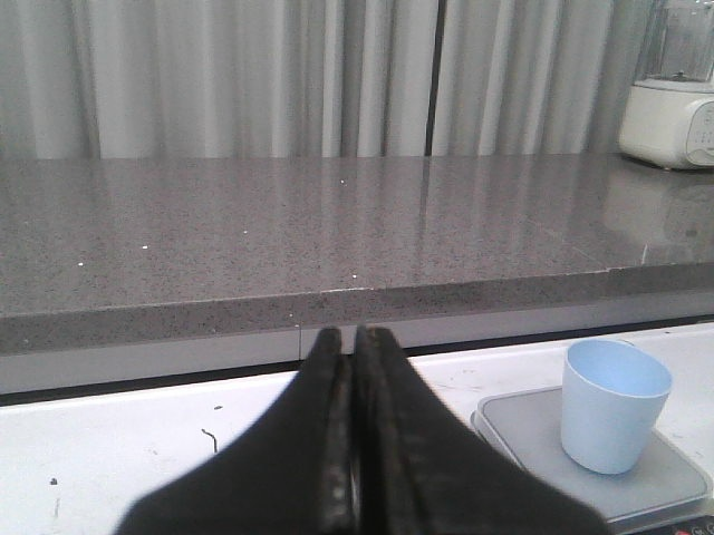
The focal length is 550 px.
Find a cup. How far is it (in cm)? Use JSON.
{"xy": [623, 418], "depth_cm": 39.7}
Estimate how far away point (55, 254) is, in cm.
63.5
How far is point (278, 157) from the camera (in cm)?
115.8
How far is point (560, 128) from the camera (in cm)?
131.9
